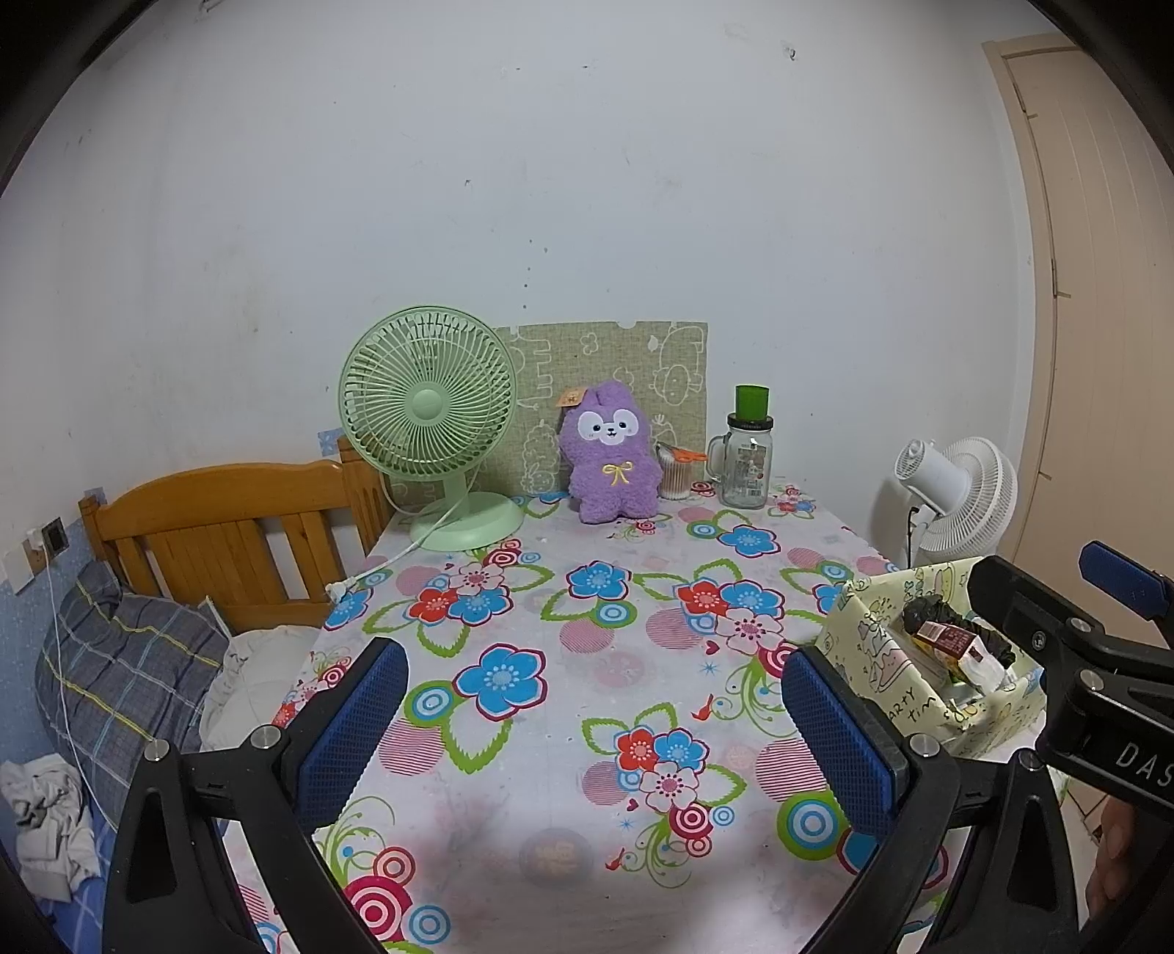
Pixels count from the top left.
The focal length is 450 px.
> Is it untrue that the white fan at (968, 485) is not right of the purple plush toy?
yes
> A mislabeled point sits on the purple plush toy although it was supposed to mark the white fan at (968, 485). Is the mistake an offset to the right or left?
left
